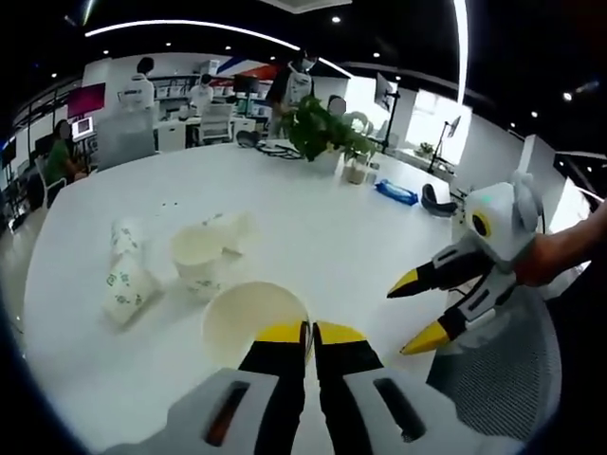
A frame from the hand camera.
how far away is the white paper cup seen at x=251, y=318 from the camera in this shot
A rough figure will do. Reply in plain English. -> I'd estimate 13 cm.
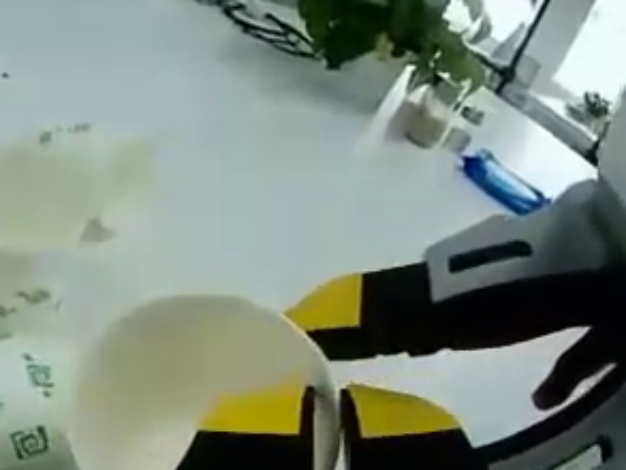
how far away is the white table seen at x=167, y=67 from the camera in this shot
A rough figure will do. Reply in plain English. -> I'd estimate 57 cm.
